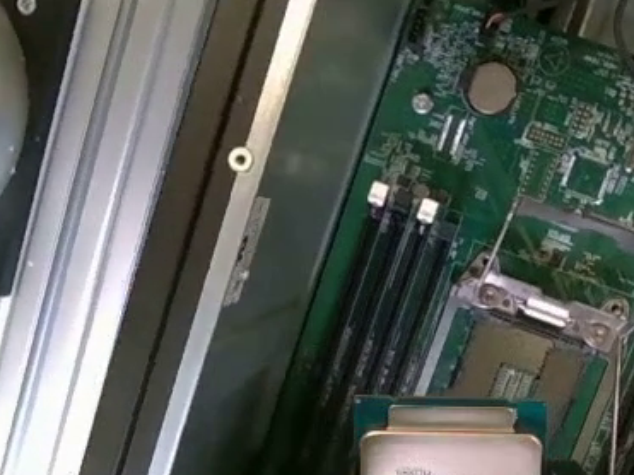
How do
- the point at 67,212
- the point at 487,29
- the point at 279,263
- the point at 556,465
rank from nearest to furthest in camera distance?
the point at 556,465, the point at 279,263, the point at 487,29, the point at 67,212

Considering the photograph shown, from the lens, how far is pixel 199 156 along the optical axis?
0.441ft

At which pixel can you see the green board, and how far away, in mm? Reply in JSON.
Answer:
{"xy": [598, 144], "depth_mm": 259}

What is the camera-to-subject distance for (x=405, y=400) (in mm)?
149

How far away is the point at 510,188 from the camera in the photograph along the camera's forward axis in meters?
0.267

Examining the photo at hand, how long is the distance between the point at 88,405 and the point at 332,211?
0.165 metres

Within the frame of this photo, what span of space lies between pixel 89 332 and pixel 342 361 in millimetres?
133

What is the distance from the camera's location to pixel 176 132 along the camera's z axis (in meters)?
0.135

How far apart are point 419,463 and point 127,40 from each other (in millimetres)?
258

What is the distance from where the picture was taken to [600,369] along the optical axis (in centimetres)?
25.7

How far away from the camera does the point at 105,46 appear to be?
328 mm

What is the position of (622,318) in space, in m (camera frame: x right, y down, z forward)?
(0.122, 0.032, 0.256)

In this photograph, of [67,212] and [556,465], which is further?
[67,212]

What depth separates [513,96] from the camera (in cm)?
26.1

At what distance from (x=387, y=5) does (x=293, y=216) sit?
0.279 ft

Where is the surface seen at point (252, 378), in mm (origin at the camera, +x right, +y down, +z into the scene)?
(-23, 51, 242)

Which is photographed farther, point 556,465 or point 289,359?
point 289,359

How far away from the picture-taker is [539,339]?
0.852 feet
